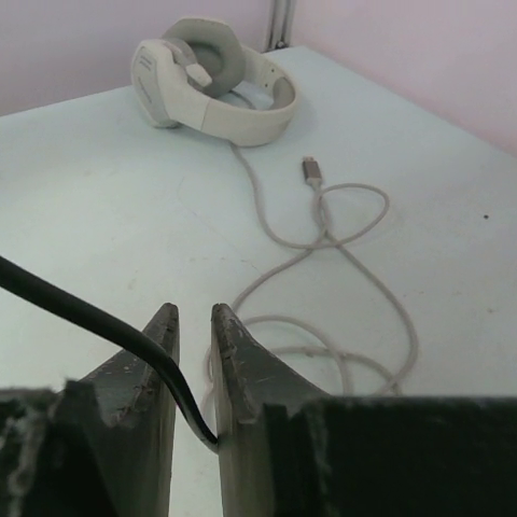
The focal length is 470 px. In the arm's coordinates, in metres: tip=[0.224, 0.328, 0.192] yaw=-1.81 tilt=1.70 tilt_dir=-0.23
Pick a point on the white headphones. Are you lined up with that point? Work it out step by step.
White headphones: at (190, 65)
Going straight down, the gripper lands at: (189, 512)
Error right in the image: about -0.006 m
Error up in the image: about 0.425 m
Image right, in the arm's axes = (cos(yaw), sin(yaw)) = (cos(-1.81), sin(-1.81)) = (-0.237, -0.972)
Image up, in the arm's axes = (-sin(yaw), cos(yaw)) = (0.972, -0.237)
Move = error right * image right + error up * image up = -0.006 * (-0.237, -0.972) + 0.425 * (0.972, -0.237) = (0.415, -0.095) m
Target = tip + move = (0.224, 0.328) + (0.415, -0.095) = (0.639, 0.233) m
Length of the move = sqrt(0.415^2 + (-0.095)^2) = 0.426 m
Lined up (within 0.02 m)? 0.426 >= 0.02, so no
